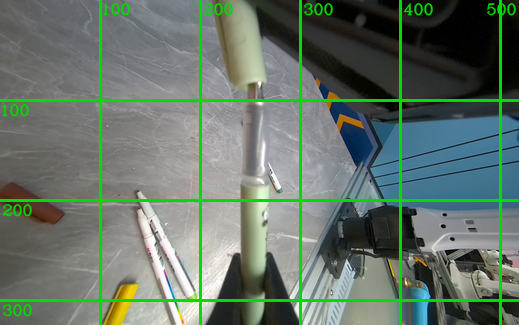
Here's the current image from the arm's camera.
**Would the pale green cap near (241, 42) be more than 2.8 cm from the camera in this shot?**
Yes.

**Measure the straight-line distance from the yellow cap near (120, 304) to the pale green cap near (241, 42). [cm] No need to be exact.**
22 cm.

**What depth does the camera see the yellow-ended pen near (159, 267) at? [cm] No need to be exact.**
19 cm.

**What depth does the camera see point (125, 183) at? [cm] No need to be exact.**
20 cm.

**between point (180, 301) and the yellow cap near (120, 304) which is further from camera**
Point (180, 301).

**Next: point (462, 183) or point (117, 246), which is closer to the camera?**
Point (117, 246).

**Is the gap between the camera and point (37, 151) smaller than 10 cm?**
No.

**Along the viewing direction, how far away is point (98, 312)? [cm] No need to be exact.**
16 cm.

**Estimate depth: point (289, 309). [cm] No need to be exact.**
6 cm.

